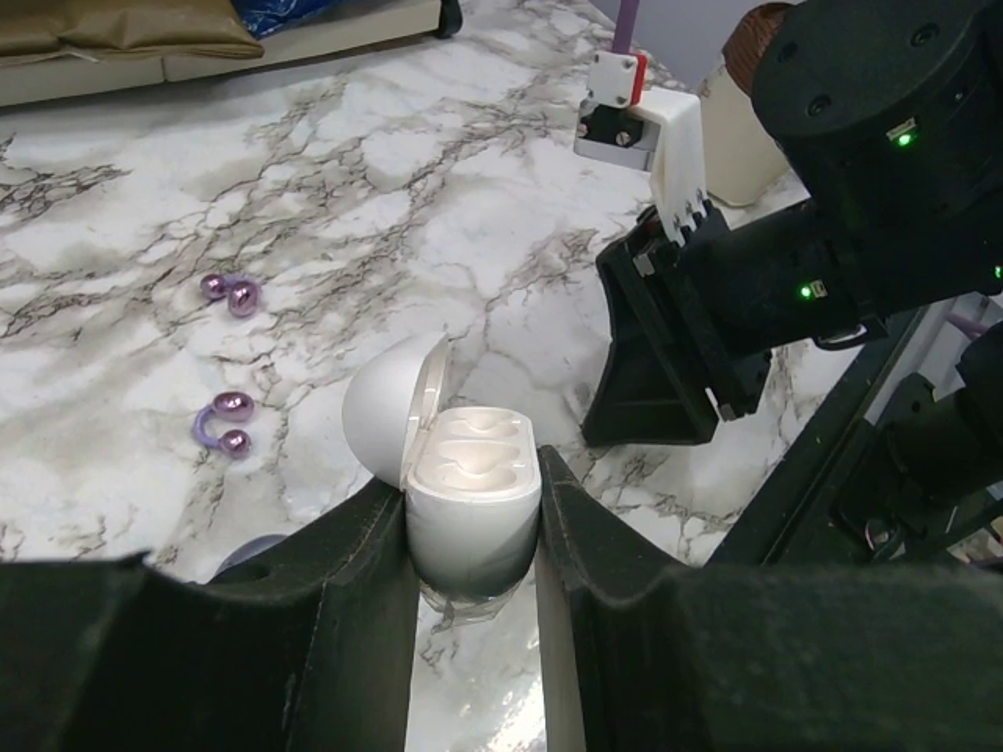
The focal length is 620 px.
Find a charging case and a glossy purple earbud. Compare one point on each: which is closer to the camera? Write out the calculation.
Charging case: at (464, 462), depth ≈ 11.5 cm
Glossy purple earbud: at (242, 293), depth ≈ 31.3 cm
Depths: 11.5 < 31.3
Closer to the camera: charging case
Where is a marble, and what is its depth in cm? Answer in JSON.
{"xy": [401, 191], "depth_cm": 41.4}
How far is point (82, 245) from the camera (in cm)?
30.9
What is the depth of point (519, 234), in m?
0.432
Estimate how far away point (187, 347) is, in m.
0.300
